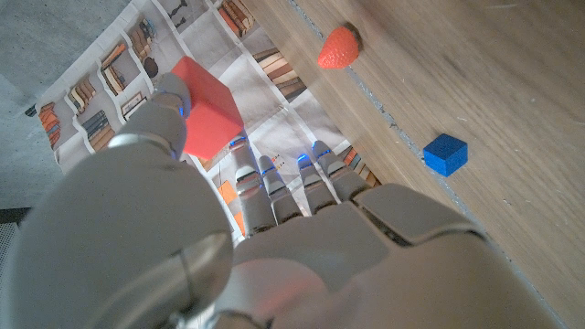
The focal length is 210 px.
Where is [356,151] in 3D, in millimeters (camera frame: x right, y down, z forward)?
(178, -43, 535)

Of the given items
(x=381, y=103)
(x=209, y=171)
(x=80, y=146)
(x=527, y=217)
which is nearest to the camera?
(x=527, y=217)

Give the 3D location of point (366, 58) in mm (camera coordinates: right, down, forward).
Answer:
(95, -123, 249)

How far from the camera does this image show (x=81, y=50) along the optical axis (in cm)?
76.2

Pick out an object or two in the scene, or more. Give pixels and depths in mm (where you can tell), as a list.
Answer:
- block (206, 109)
- small blue cube (445, 154): 195 mm

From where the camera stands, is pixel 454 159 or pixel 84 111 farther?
pixel 84 111

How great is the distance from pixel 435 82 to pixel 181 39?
2.543ft

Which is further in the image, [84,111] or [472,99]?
[84,111]

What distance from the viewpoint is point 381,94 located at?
0.878ft

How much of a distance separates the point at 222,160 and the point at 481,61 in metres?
0.567

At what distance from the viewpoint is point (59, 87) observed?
30.32 inches

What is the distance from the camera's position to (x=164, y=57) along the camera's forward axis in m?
0.690

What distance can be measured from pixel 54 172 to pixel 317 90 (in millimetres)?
1427

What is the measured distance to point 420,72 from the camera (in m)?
0.188

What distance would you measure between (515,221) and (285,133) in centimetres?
46.5

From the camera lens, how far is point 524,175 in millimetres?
161

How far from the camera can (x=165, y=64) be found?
685 millimetres

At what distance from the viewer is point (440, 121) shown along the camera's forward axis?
0.204m
